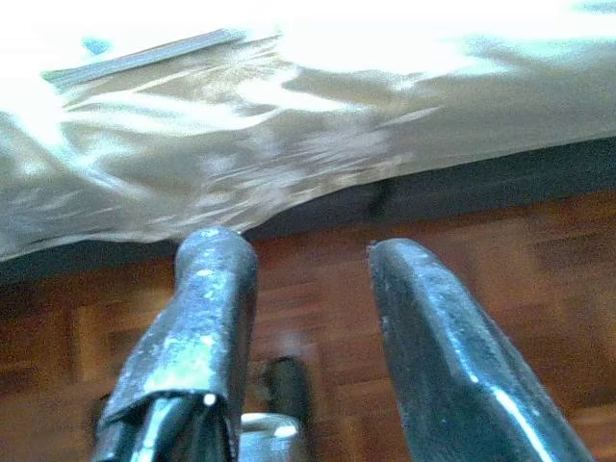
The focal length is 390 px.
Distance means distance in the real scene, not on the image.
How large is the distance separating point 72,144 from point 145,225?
0.409 feet

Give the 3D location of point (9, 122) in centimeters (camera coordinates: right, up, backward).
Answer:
(-23.4, 8.3, -30.4)

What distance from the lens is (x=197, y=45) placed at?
11.66 inches

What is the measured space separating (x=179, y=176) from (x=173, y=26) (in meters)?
0.131

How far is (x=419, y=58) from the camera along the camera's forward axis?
31.6cm

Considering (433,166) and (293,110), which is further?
(433,166)

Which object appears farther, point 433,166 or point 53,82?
point 433,166

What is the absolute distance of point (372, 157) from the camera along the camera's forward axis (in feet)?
1.313

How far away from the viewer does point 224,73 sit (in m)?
0.305

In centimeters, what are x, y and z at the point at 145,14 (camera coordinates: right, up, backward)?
(-12.1, 16.1, -29.1)

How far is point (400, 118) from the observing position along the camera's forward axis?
35.4 cm

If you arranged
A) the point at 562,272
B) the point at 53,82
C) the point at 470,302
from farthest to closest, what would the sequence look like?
the point at 562,272 > the point at 53,82 > the point at 470,302

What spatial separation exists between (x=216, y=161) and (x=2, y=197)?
7.67 inches

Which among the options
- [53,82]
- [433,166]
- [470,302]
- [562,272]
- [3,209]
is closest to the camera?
[470,302]

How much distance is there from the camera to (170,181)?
0.371 m

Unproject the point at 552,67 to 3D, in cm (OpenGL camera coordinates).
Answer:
(21.7, 14.1, -33.7)

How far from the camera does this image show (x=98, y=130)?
315mm

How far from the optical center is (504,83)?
0.340m

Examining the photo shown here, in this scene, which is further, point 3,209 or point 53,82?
point 3,209

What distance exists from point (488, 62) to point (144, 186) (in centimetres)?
32.8

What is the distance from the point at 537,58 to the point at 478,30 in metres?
0.062

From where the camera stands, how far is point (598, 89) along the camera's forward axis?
0.360 meters

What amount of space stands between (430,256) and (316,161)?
1.023ft
